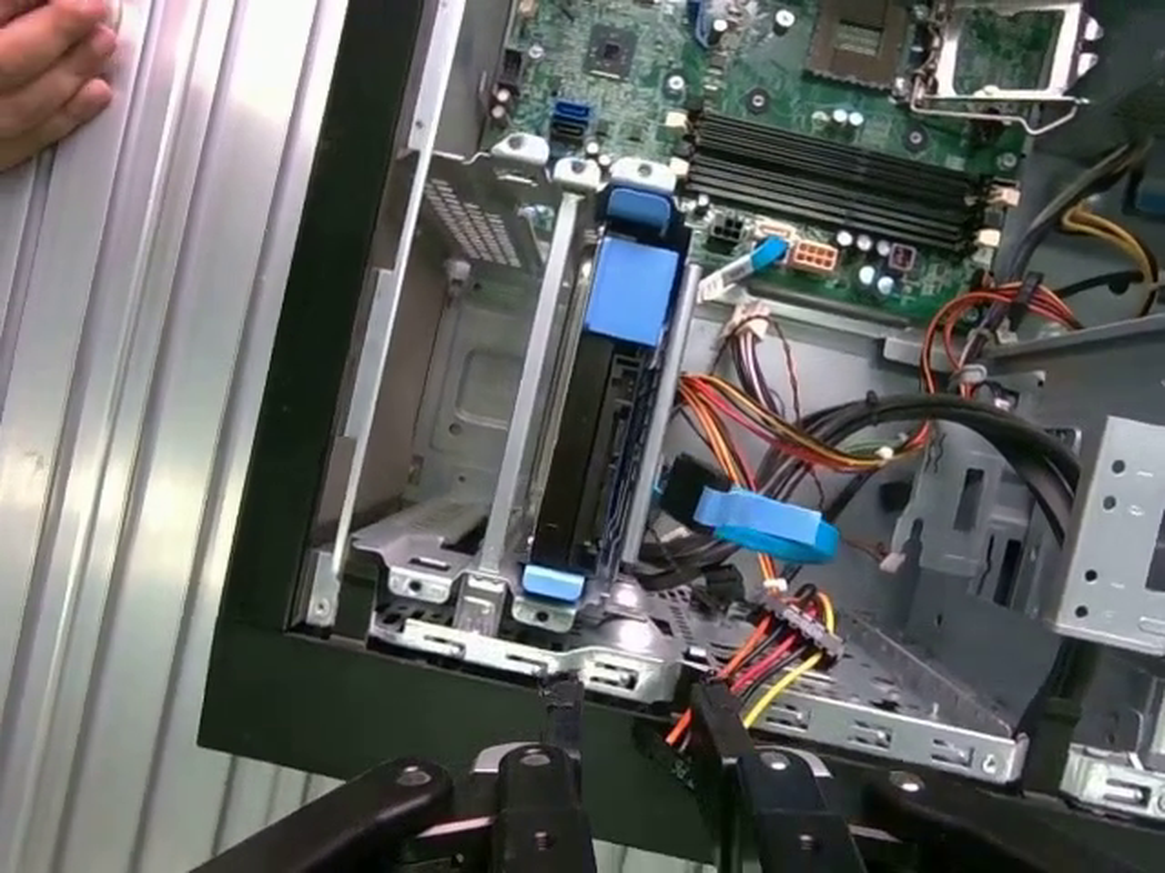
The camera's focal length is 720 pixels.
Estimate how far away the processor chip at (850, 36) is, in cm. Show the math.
Physical span ≈ 4.1 cm
Edges: (817, 29), (904, 48)
Span in the image = √((904 - 817)² + (48 - 29)²) = 89 px
Distance from the camera = focal length · physical span / span in the image = 720 · 4.1 / 89 = 33.2 cm
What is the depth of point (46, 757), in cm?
35.7
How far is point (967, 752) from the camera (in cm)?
18.7
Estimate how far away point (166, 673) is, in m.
0.358
